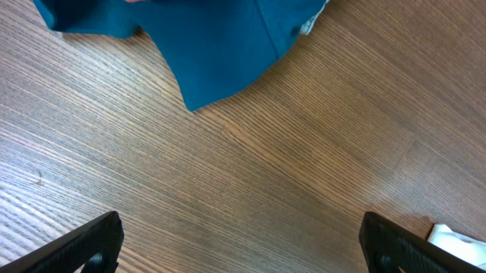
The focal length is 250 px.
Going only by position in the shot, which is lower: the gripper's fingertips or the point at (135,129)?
the gripper's fingertips
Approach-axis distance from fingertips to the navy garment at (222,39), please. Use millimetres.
around 82 millimetres
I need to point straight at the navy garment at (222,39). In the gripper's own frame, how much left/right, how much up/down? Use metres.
0.012 metres to the left, 0.060 metres up
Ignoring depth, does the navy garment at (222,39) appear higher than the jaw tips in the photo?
yes
